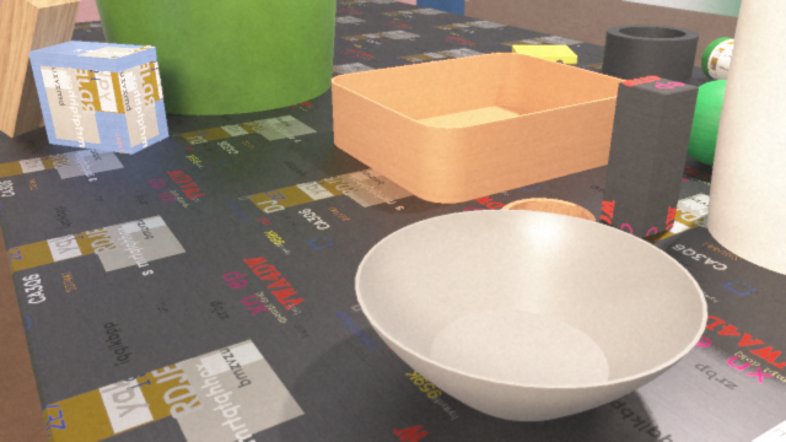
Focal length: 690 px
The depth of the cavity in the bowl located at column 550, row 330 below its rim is 4.1 cm.
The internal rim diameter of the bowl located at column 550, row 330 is 14.1 cm.
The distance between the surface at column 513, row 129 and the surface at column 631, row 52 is 37.6 cm.
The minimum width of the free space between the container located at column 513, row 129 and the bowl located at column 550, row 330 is 11.9 cm.
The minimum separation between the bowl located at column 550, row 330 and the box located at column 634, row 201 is 9.3 cm.
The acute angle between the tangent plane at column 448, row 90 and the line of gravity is 0 degrees.
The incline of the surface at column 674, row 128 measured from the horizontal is 90 degrees.
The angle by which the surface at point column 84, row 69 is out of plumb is 0 degrees.
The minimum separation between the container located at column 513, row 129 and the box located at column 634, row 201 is 7.2 cm.
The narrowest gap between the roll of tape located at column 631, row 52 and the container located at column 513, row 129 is 18.3 cm.
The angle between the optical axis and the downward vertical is 65 degrees.
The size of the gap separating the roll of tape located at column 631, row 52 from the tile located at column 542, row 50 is 3.7 cm.
